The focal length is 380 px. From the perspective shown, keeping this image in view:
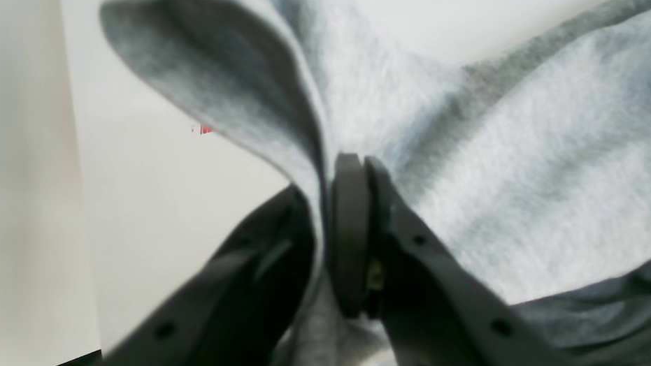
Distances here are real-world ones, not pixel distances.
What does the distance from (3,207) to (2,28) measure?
0.231 m

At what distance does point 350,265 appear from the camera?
3.77 inches

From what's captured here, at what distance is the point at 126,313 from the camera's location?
37.2 cm

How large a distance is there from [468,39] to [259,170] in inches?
7.32

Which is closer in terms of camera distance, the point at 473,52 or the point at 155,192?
the point at 473,52

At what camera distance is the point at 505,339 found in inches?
2.29

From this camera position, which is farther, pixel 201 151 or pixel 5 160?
pixel 5 160

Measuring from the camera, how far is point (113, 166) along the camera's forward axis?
400mm

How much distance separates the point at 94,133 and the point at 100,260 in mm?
137

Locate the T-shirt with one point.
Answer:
(547, 158)

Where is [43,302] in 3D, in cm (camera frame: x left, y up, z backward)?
(37.4, -16.0, -50.5)

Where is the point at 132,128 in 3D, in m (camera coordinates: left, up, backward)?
(0.194, 0.054, -0.393)

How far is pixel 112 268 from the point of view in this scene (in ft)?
1.268

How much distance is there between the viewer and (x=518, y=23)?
244mm

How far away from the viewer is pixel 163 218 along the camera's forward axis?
0.364m

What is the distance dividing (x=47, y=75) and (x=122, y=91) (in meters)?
0.221

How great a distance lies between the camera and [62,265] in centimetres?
52.3

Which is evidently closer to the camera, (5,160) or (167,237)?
(167,237)
